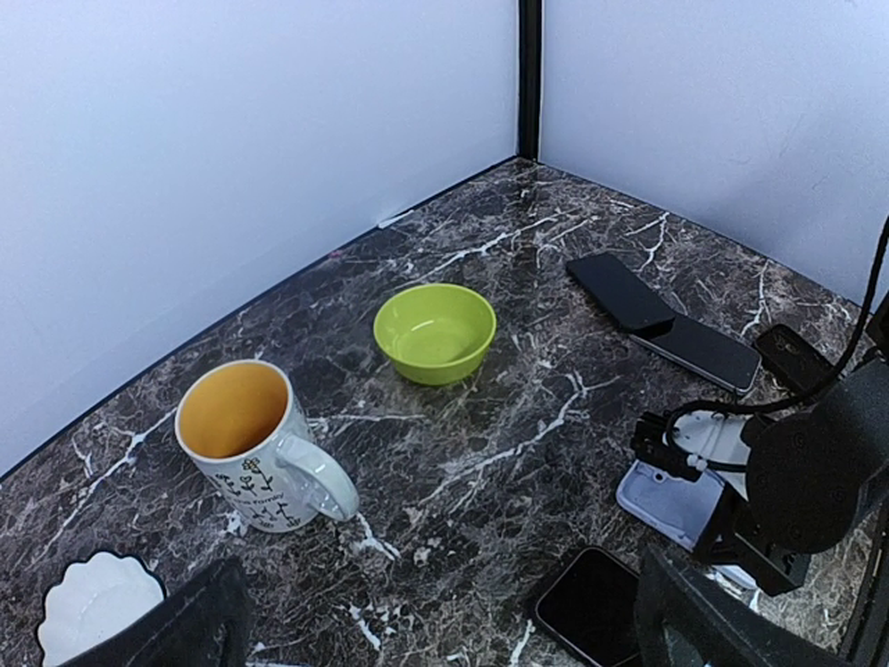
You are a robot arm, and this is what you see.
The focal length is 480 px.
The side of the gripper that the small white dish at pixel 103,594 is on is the left.
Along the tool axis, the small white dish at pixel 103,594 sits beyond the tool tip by 0.115 m.
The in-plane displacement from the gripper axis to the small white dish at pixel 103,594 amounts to 0.279 m left and 0.228 m down.
